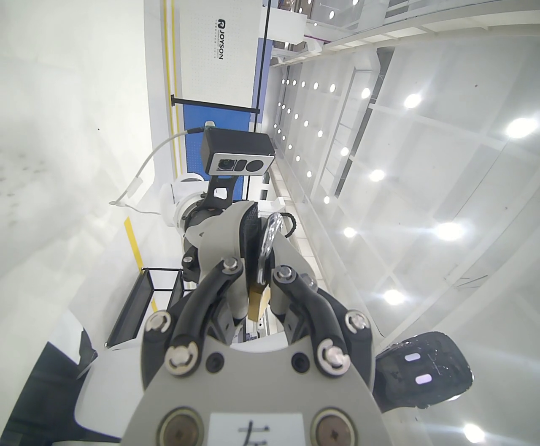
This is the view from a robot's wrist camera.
<question>What depth does the camera see the spot at (122,130) at?
A: 0.39m
B: 0.78m
C: 0.10m
D: 0.20m</question>
<answer>A</answer>
<question>Say how far the spot at (122,130) is from the spot at (168,31).
A: 2.52m
B: 5.10m
C: 1.24m
D: 10.35m</question>
<answer>A</answer>
<question>camera-to-spot at (445,189) minus camera-to-spot at (262,59)?
A: 0.92m
B: 1.39m</question>
<answer>A</answer>
<question>I need the actual distance from the spot at (401,296) to the spot at (459,89), not the on-screen one.
A: 3.73m
B: 7.70m</question>
<answer>A</answer>
<question>Guess how far the spot at (168,31) is from the lens.
A: 4.09m
B: 1.98m</question>
<answer>B</answer>
<question>Let me know how far beyond the spot at (141,242) the spot at (459,89) sits along the viewing direction.
A: 1.49m
B: 0.85m
C: 0.28m
D: 0.49m</question>
<answer>B</answer>
